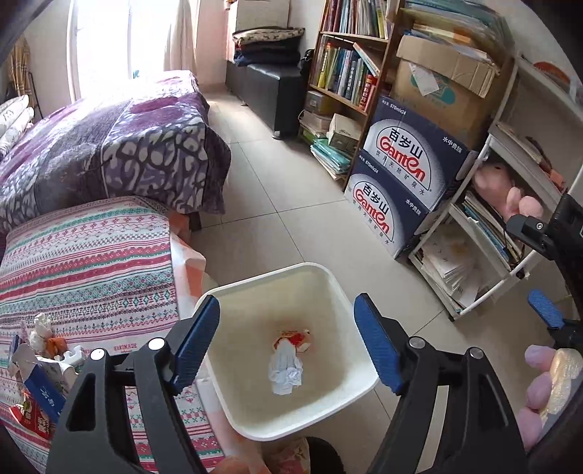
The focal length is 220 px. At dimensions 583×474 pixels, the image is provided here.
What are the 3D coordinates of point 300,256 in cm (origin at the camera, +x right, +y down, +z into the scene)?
(4.3, 4.6, 70.7)

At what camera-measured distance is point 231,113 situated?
4.760 feet

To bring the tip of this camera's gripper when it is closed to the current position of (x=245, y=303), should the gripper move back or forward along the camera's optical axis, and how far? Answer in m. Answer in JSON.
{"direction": "forward", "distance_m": 0.220}

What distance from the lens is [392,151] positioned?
643 mm

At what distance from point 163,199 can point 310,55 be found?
984 millimetres

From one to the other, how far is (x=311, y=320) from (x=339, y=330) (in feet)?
0.307

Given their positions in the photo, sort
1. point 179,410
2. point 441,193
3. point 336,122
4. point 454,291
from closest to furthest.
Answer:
point 179,410 < point 441,193 < point 454,291 < point 336,122

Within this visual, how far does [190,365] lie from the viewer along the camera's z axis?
0.070 m

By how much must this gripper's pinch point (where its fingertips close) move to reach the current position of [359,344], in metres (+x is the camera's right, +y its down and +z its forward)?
(0.110, 0.122, 0.175)

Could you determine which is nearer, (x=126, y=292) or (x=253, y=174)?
(x=126, y=292)

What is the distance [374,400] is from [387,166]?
723 mm

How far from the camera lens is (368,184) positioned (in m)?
0.782

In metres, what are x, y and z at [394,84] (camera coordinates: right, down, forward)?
(0.362, -0.527, 0.554)

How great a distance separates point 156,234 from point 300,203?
598 mm

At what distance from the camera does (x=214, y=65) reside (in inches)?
67.09

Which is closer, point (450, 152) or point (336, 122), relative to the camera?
point (450, 152)

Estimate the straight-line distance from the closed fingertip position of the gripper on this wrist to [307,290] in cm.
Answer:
26.5

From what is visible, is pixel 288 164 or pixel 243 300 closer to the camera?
pixel 243 300

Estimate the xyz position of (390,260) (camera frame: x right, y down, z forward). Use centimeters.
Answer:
(37.2, 6.8, 74.5)

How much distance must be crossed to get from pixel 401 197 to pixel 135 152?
77.6 cm

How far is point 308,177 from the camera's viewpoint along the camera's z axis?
99.3cm

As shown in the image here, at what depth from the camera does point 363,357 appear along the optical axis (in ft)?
0.971

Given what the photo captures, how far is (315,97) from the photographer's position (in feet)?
3.065

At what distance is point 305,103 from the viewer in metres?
1.019

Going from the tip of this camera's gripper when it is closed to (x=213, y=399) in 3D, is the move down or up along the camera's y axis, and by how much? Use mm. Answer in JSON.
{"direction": "down", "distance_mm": 156}

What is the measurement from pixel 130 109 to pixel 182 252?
2.087ft

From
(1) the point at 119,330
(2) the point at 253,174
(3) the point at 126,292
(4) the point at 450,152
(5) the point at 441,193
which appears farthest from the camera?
(2) the point at 253,174
